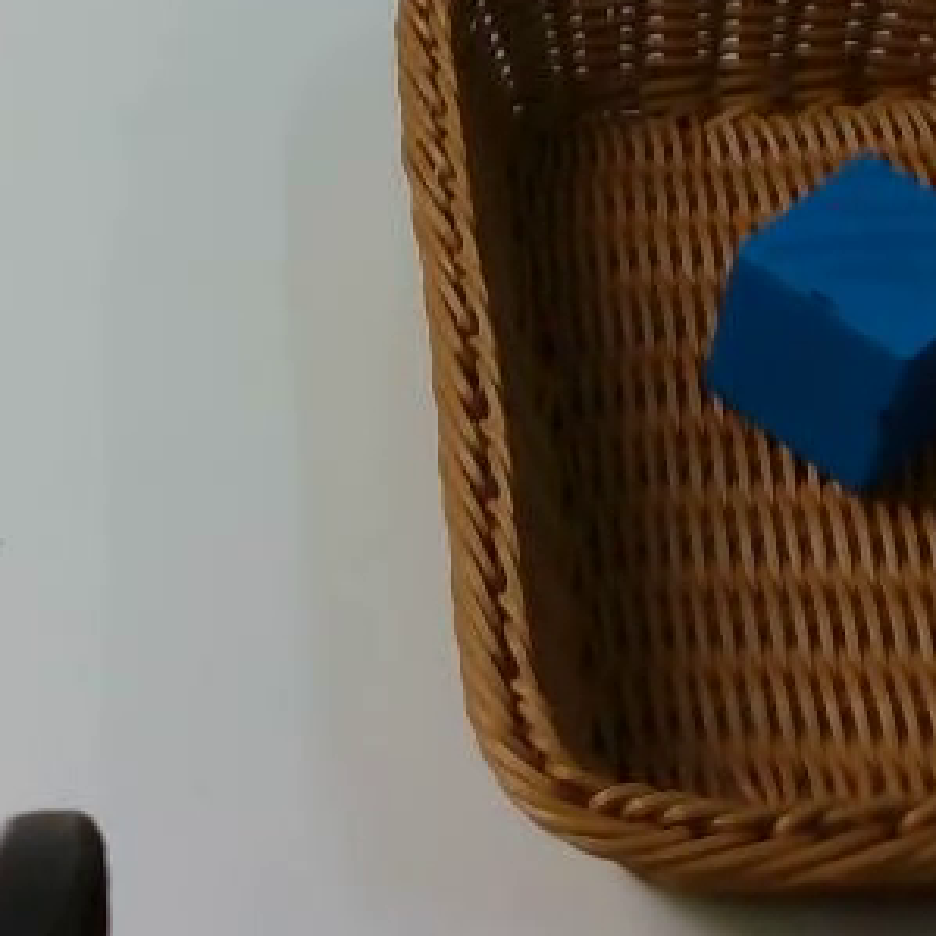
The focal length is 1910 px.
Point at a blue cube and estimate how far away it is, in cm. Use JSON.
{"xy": [865, 314], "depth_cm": 44.5}
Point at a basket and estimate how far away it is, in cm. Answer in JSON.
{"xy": [455, 295], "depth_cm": 45.6}
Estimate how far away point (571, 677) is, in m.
0.446
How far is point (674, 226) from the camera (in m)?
0.547
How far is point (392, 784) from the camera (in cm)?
44.5
